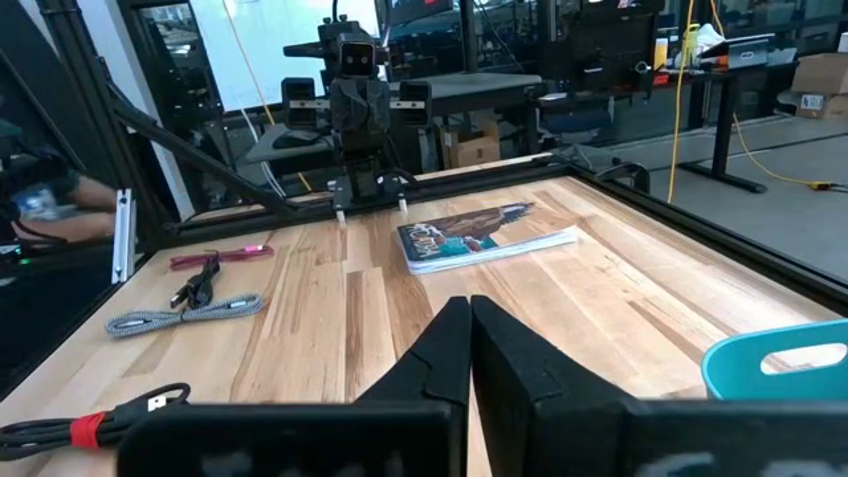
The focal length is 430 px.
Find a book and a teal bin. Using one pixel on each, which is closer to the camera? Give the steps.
Book: pixel (457, 240), depth ≈ 56.1 cm
Teal bin: pixel (734, 378), depth ≈ 24.0 cm
Comparison: 24.0 < 56.1
Closer to the camera: teal bin
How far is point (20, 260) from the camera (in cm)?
68.6
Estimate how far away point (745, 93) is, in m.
4.046
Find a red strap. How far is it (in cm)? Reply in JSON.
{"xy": [84, 424], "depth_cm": 30.6}
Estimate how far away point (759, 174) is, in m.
2.873
